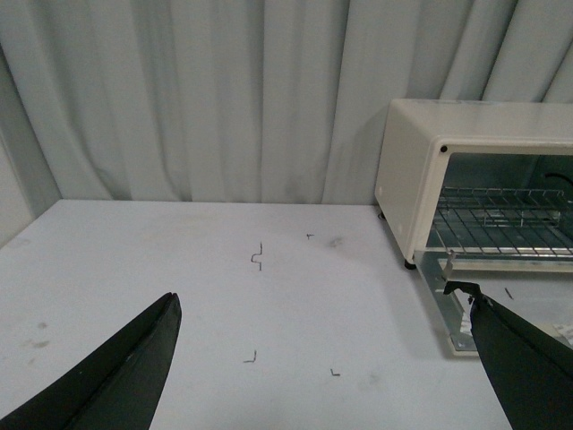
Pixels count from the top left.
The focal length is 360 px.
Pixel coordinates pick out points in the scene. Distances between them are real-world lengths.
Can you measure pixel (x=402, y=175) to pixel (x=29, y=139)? 0.584 metres
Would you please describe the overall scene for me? A white tabletop with a few small dark marks stretches out in front of a pale, pleated curtain. On the right stands a cream toaster oven with its door lowered and a wire rack inside. Two dark gripper fingers reach in from the lower left and lower right.
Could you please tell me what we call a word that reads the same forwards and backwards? A palindrome
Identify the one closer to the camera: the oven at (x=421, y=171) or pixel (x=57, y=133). The oven at (x=421, y=171)
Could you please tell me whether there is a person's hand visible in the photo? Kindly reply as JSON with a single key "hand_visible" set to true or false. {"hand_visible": false}
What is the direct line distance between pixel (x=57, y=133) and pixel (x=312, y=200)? 0.444 metres
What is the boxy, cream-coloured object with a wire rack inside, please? A toaster oven
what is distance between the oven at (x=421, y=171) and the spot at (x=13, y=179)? 0.593 metres
